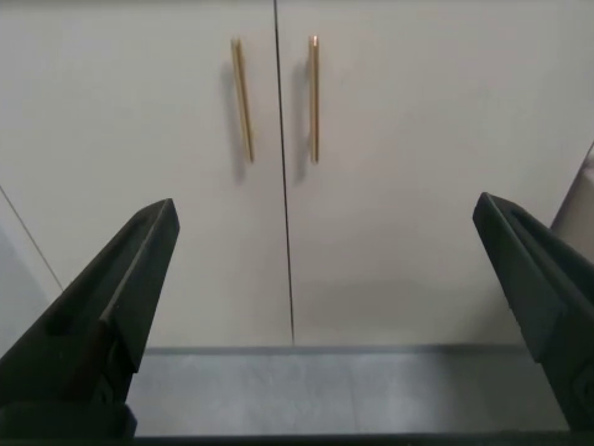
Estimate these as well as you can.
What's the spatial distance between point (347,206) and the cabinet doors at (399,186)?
Just about 7.3 cm.

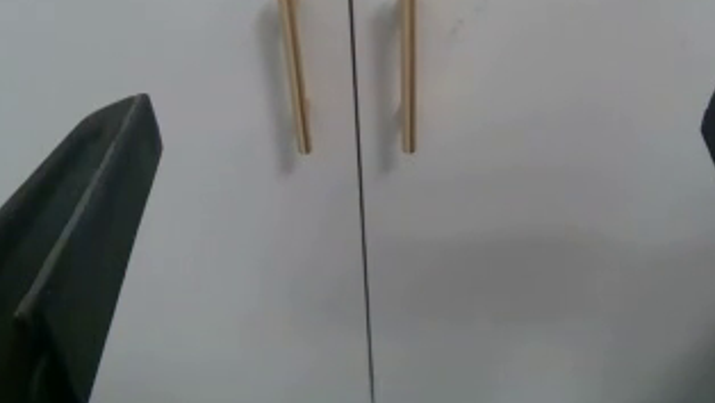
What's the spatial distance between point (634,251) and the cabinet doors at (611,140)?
Just about 14.0 cm.

